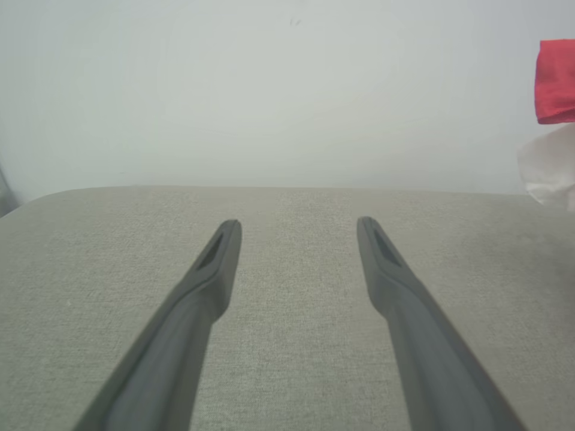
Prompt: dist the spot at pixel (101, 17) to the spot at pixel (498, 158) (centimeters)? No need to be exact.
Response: Looks like 89 cm.

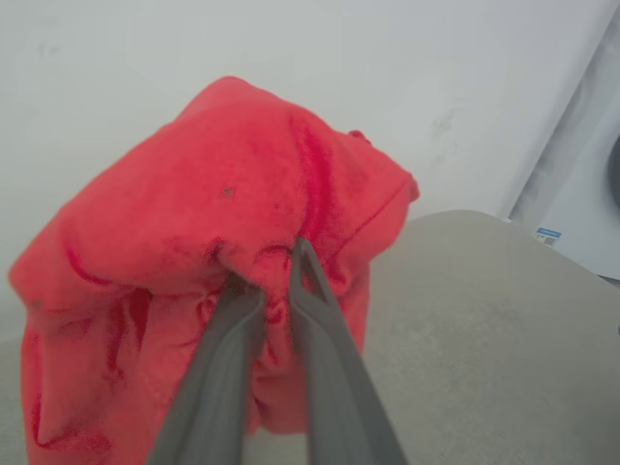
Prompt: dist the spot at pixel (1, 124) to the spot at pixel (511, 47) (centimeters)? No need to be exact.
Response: Looks like 88 cm.

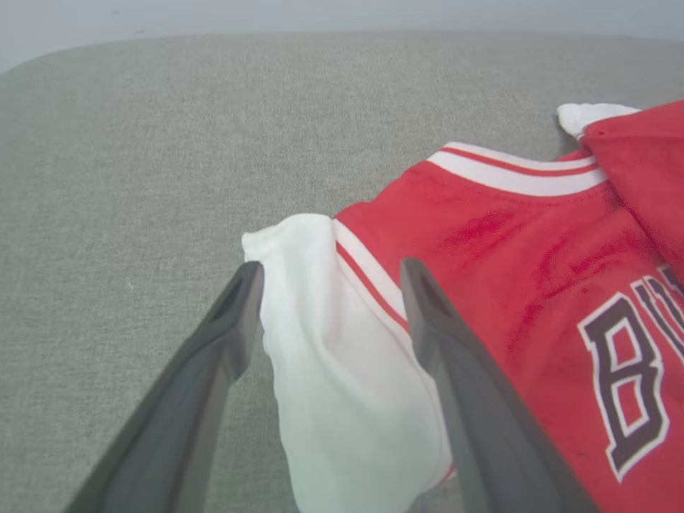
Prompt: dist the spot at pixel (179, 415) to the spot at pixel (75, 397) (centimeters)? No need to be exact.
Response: Looks like 14 cm.

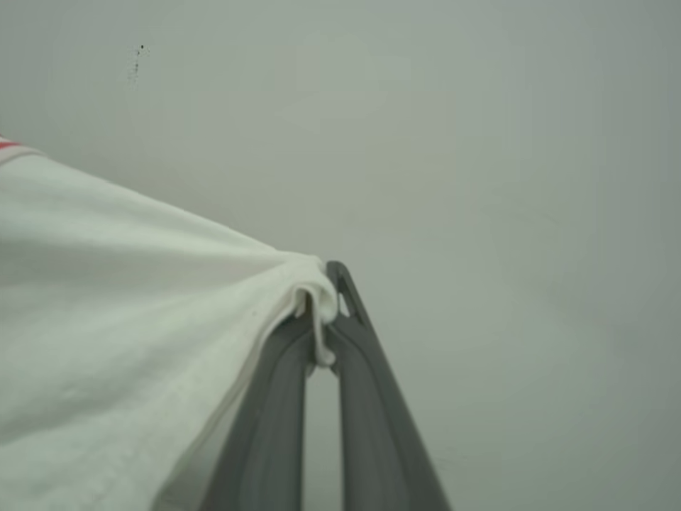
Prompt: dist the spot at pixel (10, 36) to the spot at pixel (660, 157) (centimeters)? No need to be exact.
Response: Looks like 86 cm.

